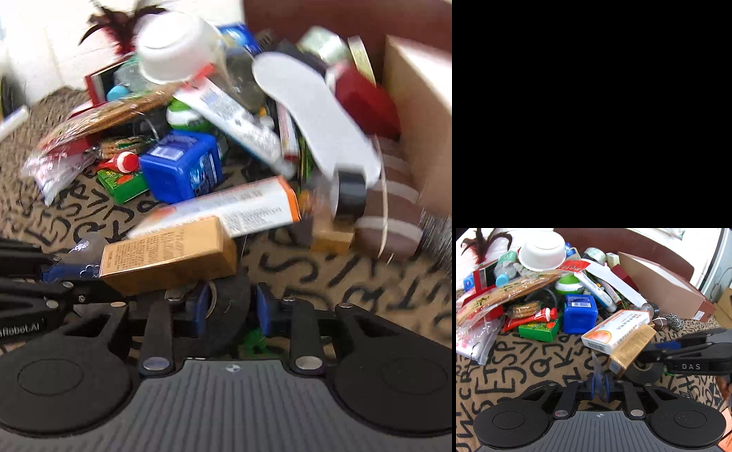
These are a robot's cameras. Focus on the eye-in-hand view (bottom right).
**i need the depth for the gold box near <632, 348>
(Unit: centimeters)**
15.8

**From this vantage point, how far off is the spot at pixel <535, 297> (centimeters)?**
20.8

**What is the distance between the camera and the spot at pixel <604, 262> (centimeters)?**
39.6

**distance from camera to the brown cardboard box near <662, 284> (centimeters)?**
28.8

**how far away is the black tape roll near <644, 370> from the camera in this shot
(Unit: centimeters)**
18.9

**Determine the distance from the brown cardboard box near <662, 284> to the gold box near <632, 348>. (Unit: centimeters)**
24.7

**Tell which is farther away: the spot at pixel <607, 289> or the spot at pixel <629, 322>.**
spot at pixel <607, 289>

